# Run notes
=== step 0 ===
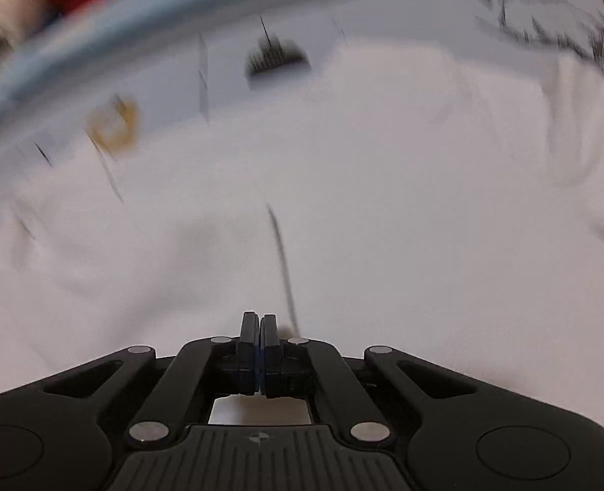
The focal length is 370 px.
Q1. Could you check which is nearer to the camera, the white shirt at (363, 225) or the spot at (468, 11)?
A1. Closer: the white shirt at (363, 225)

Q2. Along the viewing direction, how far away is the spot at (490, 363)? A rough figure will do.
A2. Estimated at 159 millimetres.

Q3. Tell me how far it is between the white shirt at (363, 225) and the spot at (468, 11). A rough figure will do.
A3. It comes to 264 millimetres.

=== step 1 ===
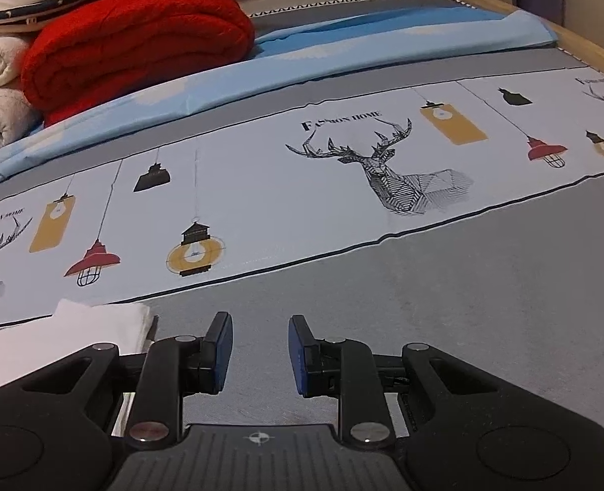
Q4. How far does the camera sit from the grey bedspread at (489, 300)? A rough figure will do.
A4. It's roughly 296 millimetres from the lens.

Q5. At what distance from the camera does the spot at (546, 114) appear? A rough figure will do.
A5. Estimated at 495 millimetres.

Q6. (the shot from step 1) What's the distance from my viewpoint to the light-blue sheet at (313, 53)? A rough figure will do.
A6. About 709 millimetres.

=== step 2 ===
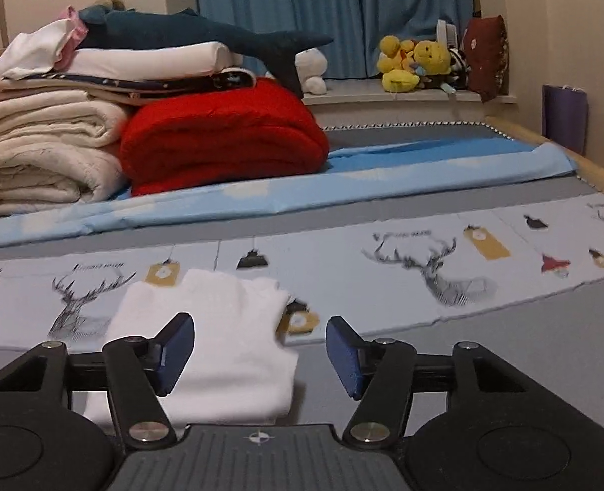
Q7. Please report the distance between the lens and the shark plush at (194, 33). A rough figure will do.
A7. I'd estimate 984 millimetres.

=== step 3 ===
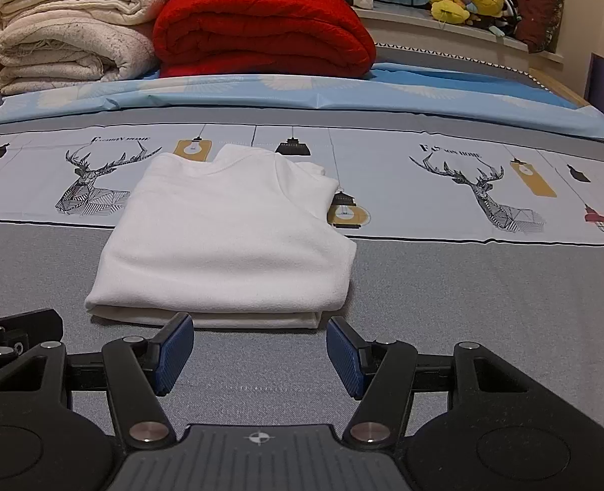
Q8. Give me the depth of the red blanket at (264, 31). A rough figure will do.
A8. 801 millimetres or so.

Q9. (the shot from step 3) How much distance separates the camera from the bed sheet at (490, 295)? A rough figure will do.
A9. Maybe 377 millimetres.

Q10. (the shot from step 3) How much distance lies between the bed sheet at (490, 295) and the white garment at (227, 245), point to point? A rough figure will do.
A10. Straight line: 286 millimetres.

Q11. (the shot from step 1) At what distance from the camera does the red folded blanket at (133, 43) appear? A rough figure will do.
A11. The red folded blanket at (133, 43) sits about 672 millimetres away.

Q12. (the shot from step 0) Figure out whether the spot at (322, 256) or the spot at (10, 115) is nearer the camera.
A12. The closer one is the spot at (322, 256).

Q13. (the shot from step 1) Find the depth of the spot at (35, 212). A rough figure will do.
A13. It's 500 millimetres away.

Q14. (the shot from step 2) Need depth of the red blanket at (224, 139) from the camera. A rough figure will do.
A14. Looks like 933 millimetres.

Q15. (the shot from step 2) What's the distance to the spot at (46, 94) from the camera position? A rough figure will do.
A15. Its depth is about 861 millimetres.

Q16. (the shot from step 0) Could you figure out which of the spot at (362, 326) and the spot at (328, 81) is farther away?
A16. The more distant is the spot at (328, 81).

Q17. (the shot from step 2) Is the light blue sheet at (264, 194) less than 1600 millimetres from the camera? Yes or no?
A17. Yes

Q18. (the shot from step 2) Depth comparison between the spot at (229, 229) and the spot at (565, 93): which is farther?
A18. The spot at (565, 93), it's more distant.

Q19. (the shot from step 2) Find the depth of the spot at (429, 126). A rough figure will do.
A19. Around 1422 millimetres.

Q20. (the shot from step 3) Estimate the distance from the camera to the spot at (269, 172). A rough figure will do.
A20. Maybe 446 millimetres.

